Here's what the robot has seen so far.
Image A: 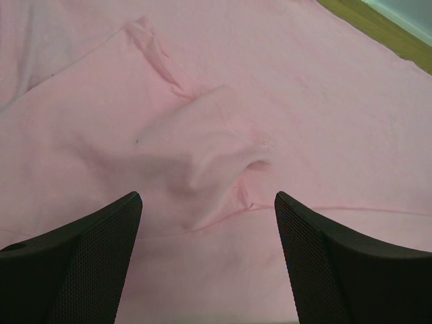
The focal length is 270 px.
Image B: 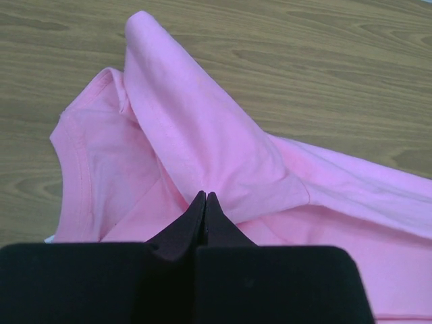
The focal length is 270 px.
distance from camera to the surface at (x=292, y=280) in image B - 3 cm
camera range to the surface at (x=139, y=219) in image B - 23 cm
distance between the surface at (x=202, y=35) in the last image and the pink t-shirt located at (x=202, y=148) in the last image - 16 cm
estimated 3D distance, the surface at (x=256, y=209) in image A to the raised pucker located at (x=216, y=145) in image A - 6 cm
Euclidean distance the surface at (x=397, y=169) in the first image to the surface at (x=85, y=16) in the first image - 37 cm
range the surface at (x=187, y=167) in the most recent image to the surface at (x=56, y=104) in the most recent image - 15 cm
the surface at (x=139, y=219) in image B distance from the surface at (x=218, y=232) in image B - 15 cm
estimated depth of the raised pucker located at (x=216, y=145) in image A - 22 cm
